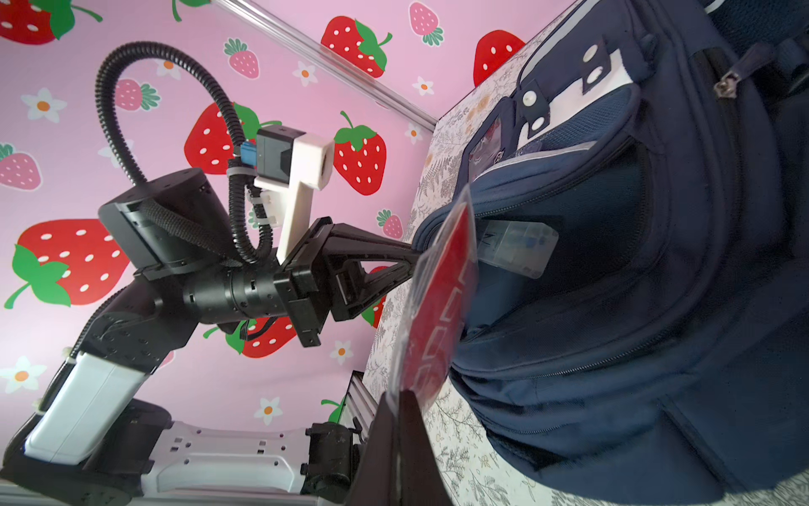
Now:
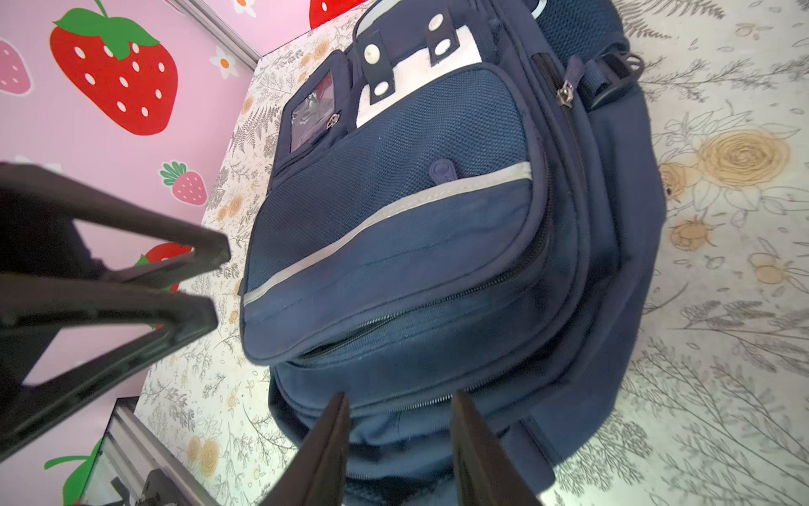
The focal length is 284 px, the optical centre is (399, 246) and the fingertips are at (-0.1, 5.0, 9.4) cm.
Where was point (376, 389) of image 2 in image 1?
[513, 358]
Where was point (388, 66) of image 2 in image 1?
[544, 103]
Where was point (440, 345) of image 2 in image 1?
[566, 327]
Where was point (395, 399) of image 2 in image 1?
[526, 367]
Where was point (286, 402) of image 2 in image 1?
[454, 369]
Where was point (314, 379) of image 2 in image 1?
[470, 350]
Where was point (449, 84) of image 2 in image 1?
[596, 109]
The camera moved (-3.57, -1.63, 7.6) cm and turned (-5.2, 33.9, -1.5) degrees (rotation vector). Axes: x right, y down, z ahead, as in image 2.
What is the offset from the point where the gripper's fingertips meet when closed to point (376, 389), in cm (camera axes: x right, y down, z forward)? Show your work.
Match in image 1: (513, 358)
Lens distortion: small
With the camera's turn undone = (513, 358) rotated by (5.2, -33.9, 1.5) degrees = (335, 325)
Parallax in y = 325 - 389 = -64 px
Pixels from centre = 325 - 246 = 79 px
Depth = (focal length * move down - pixels from centre * move ahead) / parallax = (284 * (-1.63) - 79 * 7.6) / (-64) = (-462.92 - 600.4) / (-64) = -1063.32 / (-64) = 16.6 cm
Right of the camera ≈ -1.3 cm
Down from the camera ≈ 7.8 cm
From the fingertips = (right, down, depth) - fingertips = (-1.3, 7.8, 16.6) - (-0.1, 5.0, 9.4) = (-1.2, 2.8, 7.2) cm
Between the fingers? no
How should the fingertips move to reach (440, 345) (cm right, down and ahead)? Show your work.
Match in image 1: (566, 327)
Lens distortion: small
With the camera's turn undone = (566, 327) rotated by (5.2, -33.9, 1.5) degrees = (379, 292)
Parallax in x = 379 - 440 = -61 px
Pixels from centre = 379 - 399 = -20 px
Depth = (focal length * move right - pixels from centre * move ahead) / parallax = (284 * (-3.57) - (-20) * 7.6) / (-61) = (-1013.88 - (-152)) / (-61) = -861.88 / (-61) = 14.1 cm
Right of the camera ≈ 2.0 cm
Down from the camera ≈ 4.6 cm
From the fingertips = (right, down, depth) - fingertips = (2.0, 4.6, 14.1) - (-0.1, 5.0, 9.4) = (2.1, -0.4, 4.7) cm
Between the fingers? no
